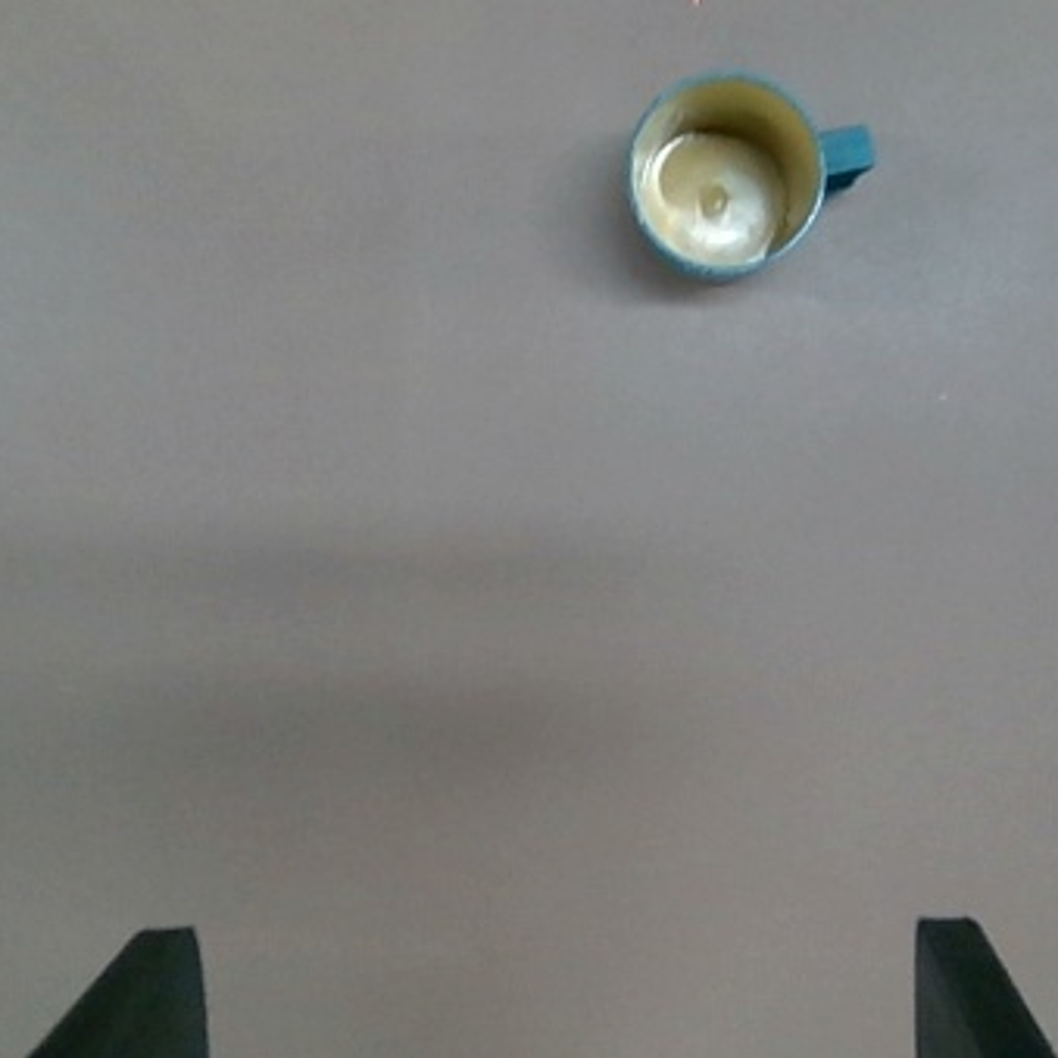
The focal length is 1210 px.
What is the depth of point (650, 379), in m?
0.600
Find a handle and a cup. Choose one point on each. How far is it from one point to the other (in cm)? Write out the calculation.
Handle: at (844, 148), depth ≈ 54.2 cm
Cup: at (734, 170), depth ≈ 57.2 cm
Offset in the image plane ≈ 4.7 cm
Depth offset = 57.2 - 54.2 = 3.0 cm
Distance = √(offset in the image plane² + depth offset²) = √(4.7² + 3.0²) = 5.6 cm
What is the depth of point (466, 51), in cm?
58.7
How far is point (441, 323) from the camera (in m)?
0.600
